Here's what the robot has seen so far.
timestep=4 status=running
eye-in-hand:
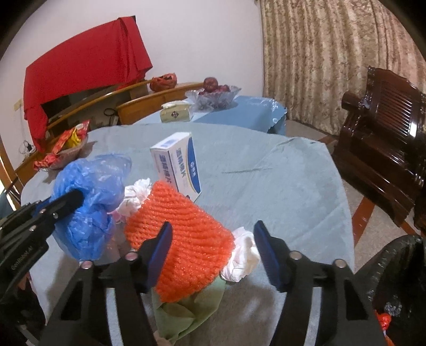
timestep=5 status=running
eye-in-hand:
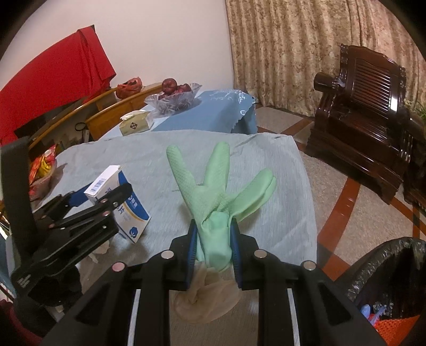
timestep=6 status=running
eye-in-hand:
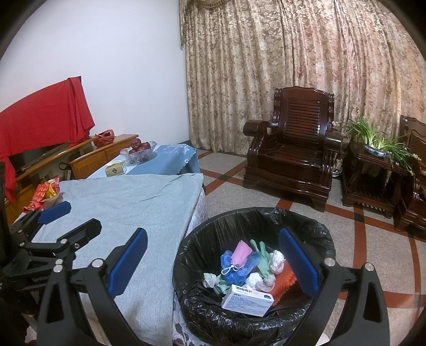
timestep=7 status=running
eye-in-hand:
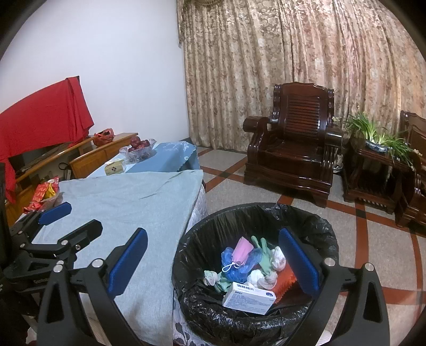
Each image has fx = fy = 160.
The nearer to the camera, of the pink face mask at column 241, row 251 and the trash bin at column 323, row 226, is the trash bin.
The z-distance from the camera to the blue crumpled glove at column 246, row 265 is 36 centimetres.
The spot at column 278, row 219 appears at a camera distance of 41 centimetres.
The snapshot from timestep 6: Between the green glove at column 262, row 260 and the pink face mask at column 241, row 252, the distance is 6 centimetres.
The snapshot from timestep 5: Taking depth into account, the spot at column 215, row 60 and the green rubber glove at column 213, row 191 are 235 centimetres apart.
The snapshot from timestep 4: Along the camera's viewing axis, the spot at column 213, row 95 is 63 centimetres out.
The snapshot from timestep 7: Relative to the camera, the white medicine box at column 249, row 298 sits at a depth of 27 centimetres.
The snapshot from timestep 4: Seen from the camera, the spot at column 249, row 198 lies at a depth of 25 centimetres.
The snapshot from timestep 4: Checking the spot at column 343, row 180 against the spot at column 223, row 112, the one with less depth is the spot at column 223, row 112.
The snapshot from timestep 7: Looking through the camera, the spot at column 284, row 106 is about 156 centimetres away.
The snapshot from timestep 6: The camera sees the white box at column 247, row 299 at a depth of 27 centimetres.
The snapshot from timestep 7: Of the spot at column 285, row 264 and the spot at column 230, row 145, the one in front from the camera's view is the spot at column 285, row 264.
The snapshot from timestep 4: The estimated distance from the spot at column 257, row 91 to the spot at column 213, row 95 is 192 centimetres.
